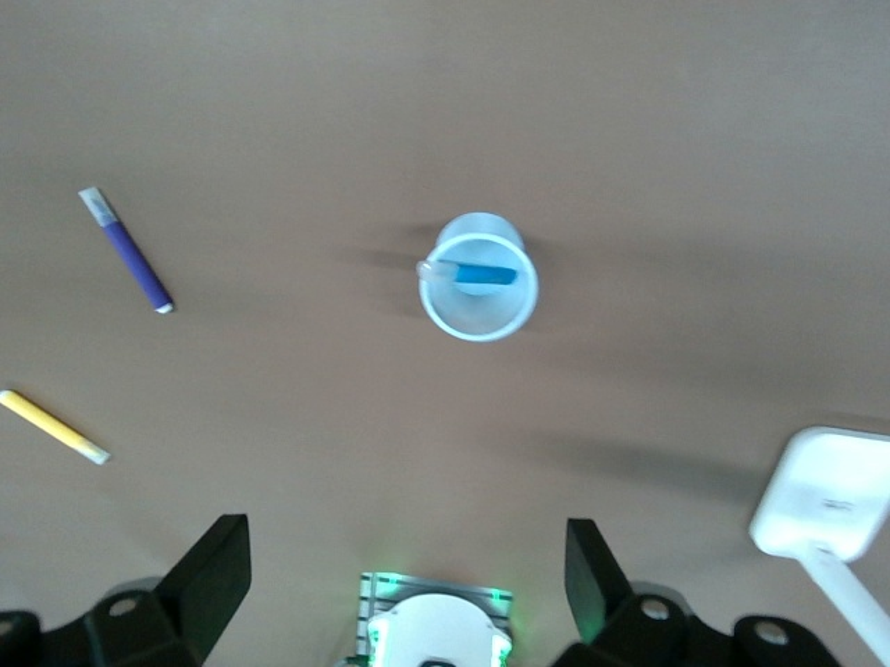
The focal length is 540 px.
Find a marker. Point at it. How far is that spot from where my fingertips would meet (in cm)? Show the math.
Where the fingertips would meet: at (412, 531), depth: about 16.4 cm
Marker: at (113, 228), depth: about 51.5 cm
Forward = object depth - fingertip depth = 51.5 - 16.4 = 35.1 cm
Right of the fingertips: about -31.3 cm
Down from the fingertips: about -16.3 cm
Total distance = sqrt(forward^2 + right^2 + down^2) = sqrt(35.1^2 + (-31.3)^2 + (-16.3)^2) = 49.8 cm
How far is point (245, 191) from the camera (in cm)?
50.2
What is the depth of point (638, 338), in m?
0.536
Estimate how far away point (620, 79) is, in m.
0.443
